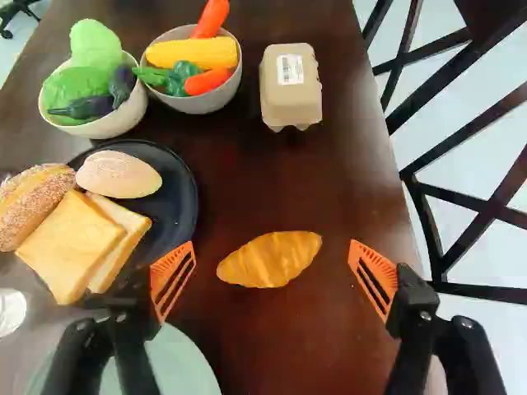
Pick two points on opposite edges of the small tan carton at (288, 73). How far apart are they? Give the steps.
True size ≈ 13.2 cm
Opposite edges: (287, 44), (292, 125)
Size in pixels = √((292 − 287)² + (125 − 44)²) = 81 px
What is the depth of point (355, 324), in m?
0.248
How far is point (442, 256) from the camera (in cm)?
48.4
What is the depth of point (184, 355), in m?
0.228
